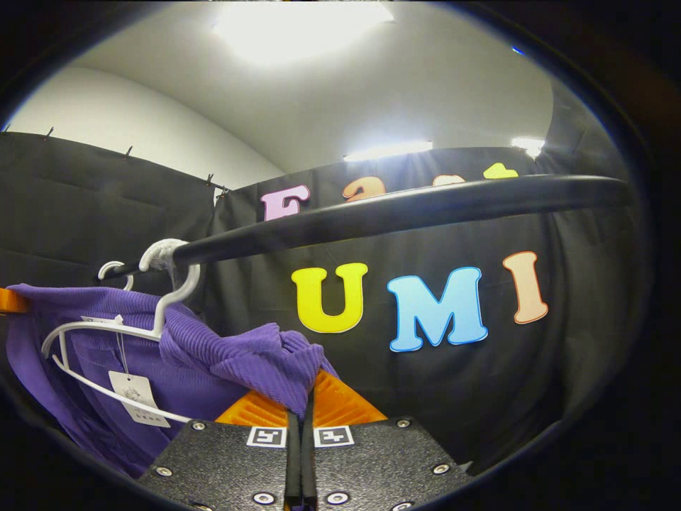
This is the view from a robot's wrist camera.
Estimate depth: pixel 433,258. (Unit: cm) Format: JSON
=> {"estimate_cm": 80.8}
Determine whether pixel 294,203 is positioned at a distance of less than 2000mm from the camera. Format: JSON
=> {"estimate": true}
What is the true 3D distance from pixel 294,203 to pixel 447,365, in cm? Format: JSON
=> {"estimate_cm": 104.9}
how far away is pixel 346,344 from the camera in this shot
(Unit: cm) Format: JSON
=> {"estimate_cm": 77.4}
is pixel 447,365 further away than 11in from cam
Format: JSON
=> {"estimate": true}
